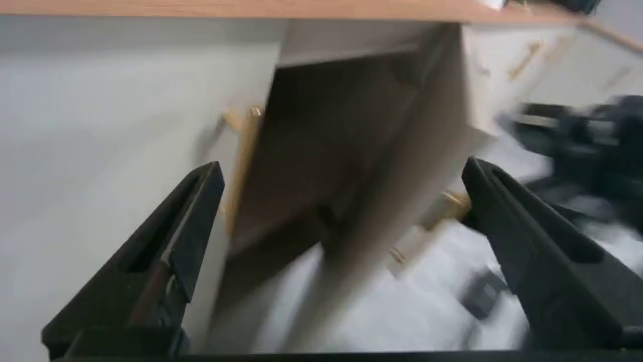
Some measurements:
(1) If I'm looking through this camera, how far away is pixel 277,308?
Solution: 33.1 in.
